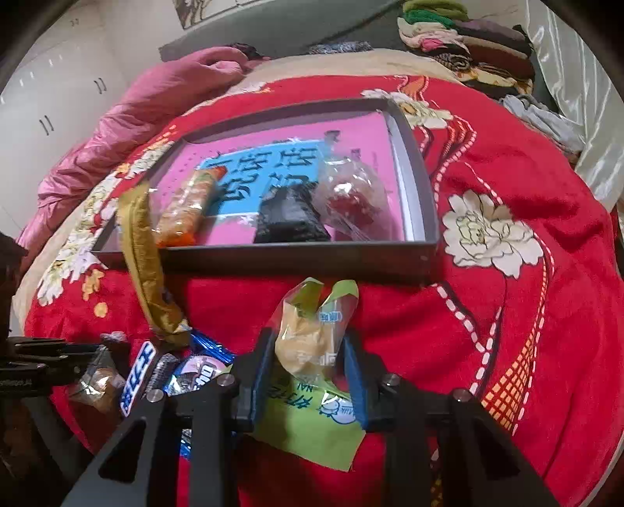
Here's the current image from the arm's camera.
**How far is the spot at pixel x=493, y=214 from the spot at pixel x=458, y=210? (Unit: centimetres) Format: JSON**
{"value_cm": 3.8}

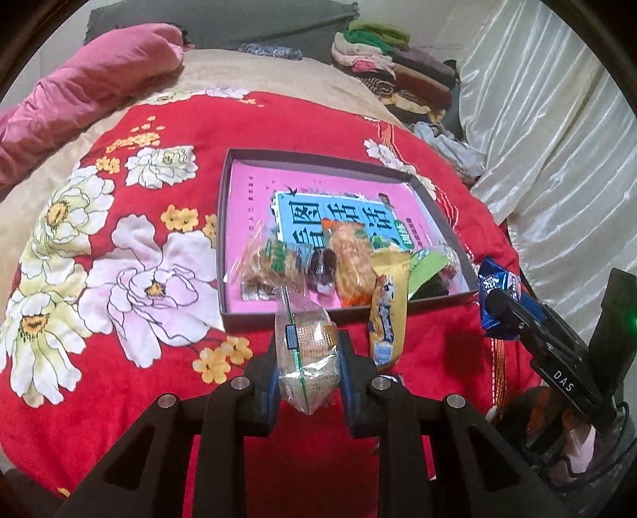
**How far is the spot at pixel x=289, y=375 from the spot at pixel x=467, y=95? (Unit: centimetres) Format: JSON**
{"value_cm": 207.2}

